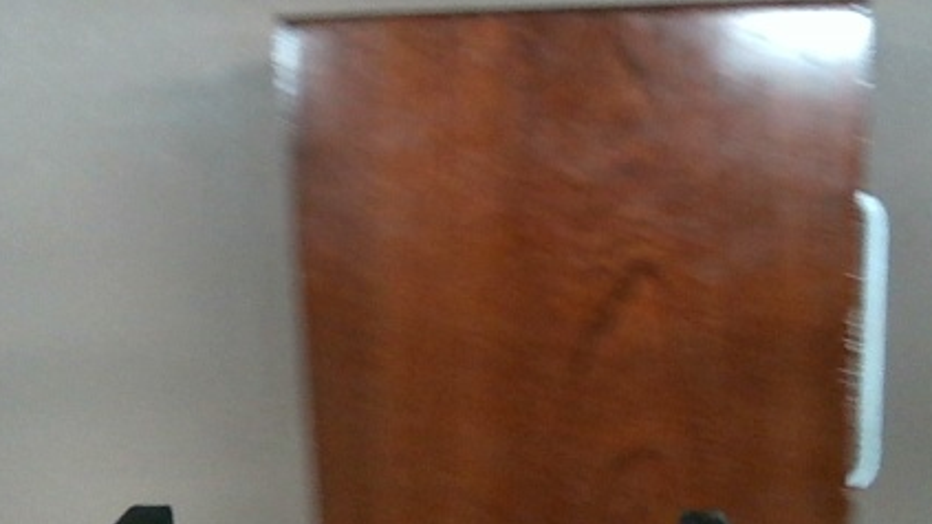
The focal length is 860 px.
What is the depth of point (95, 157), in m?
0.587
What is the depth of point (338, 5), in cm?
57.4
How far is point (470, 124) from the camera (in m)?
0.376
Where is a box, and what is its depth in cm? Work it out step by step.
Position in the image: (584, 359)
Opposite edges: (305, 373), (853, 354)
Size in pixels = sqrt((853 - 305)^2 + (373 - 354)^2) = 548 px
Physical size: about 25.3 cm
Distance = focal length * physical size / size in pixels = 860 * 25.3 / 548 = 39.7 cm
